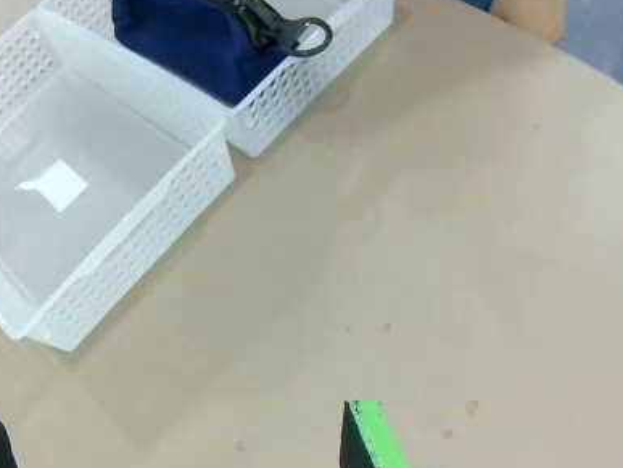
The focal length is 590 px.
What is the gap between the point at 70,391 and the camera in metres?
0.41

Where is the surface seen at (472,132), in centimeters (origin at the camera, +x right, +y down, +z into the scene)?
(13.0, -8.2, 45.8)

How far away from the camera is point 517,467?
0.34 m

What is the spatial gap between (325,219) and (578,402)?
0.743 feet

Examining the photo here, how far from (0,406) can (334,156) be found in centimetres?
33.8

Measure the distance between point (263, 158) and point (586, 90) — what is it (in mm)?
281

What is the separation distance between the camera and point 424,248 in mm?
423

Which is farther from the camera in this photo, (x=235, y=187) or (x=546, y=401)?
(x=235, y=187)

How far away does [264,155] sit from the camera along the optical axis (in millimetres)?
481

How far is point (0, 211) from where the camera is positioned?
1.628 ft

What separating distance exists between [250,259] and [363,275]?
0.09 m

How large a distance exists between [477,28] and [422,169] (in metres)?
0.17

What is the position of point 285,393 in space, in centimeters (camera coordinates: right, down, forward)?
(-1.6, 10.8, 39.0)

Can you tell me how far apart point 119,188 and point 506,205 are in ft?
1.03

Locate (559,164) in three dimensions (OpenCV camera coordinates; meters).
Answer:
(0.193, -0.056, 0.428)

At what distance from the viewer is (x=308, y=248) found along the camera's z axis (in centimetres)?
43.7

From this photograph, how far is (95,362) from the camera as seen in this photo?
0.42m

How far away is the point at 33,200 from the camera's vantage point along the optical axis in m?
0.49

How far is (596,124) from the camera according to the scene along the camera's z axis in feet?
1.43
